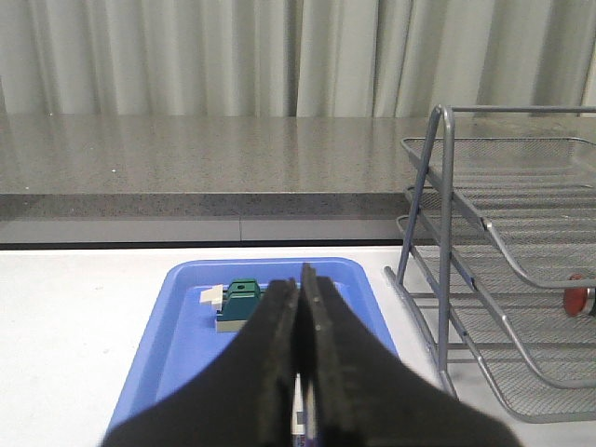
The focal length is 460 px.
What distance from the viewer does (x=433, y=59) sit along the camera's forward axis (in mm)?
1291

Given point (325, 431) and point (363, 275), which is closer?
point (325, 431)

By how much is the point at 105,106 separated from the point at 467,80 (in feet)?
3.316

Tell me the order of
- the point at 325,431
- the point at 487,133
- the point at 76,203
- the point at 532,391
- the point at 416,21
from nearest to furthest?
the point at 325,431
the point at 532,391
the point at 76,203
the point at 487,133
the point at 416,21

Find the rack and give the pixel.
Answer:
(484,252)

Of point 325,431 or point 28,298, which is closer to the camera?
point 325,431

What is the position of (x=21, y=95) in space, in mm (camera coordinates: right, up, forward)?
(-737, 286, 1225)

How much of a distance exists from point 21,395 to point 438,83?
120.8 cm

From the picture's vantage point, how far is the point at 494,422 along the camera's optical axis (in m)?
0.060

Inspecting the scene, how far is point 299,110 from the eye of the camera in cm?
129.8

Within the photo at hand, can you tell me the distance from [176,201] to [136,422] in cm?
66.7

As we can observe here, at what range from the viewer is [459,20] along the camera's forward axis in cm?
124.2

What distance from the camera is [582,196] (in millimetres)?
571

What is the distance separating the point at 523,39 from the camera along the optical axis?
1263 millimetres

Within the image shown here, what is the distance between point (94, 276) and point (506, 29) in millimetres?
1217

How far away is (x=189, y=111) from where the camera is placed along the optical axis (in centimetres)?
128.3

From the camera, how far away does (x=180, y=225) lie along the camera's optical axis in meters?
0.726

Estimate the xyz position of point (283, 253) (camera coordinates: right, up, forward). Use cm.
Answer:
(-2.4, -8.1, 72.2)
